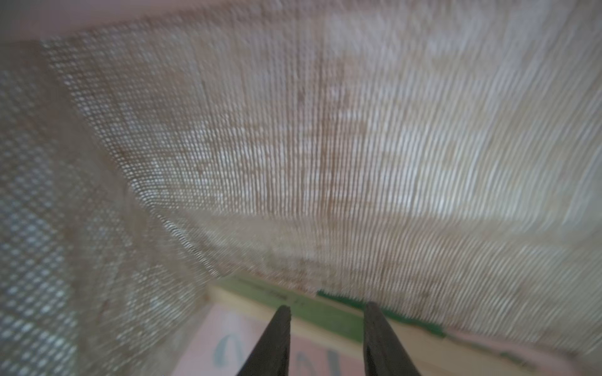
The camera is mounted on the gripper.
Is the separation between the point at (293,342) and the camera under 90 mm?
Nope
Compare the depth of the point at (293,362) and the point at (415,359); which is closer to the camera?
point at (415,359)
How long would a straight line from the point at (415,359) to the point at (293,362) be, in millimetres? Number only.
105
